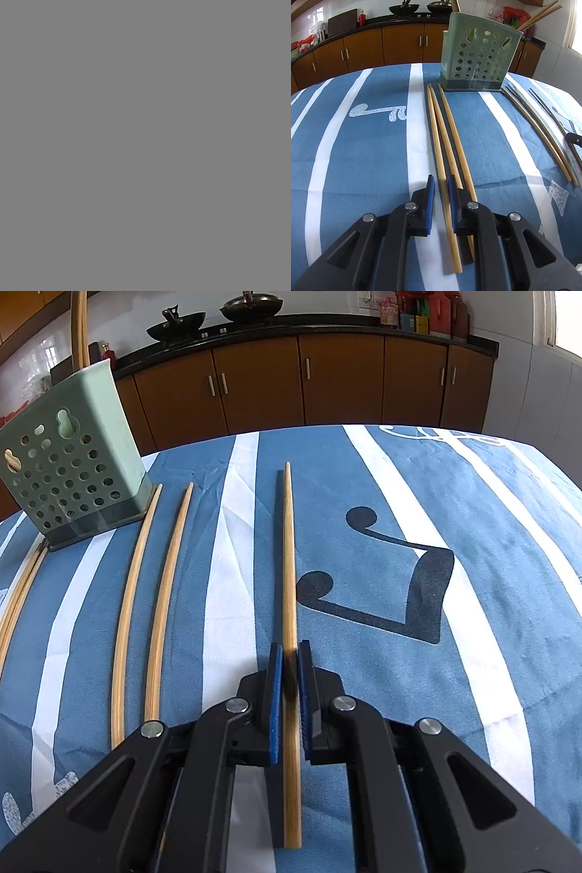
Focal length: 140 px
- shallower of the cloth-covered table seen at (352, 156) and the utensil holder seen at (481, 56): the cloth-covered table
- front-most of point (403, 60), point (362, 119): point (362, 119)
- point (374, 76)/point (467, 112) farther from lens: point (374, 76)
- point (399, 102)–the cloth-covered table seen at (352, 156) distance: 0.108 metres
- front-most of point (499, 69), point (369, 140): point (369, 140)
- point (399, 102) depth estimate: 0.200 metres
